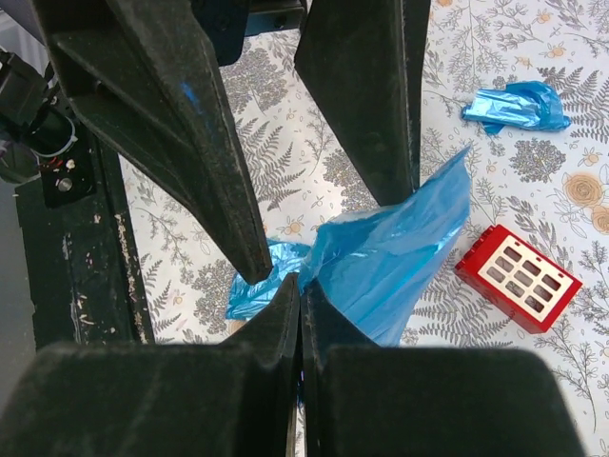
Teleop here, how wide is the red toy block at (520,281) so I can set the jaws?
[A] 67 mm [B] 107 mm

A

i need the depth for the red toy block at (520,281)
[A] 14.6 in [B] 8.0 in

A

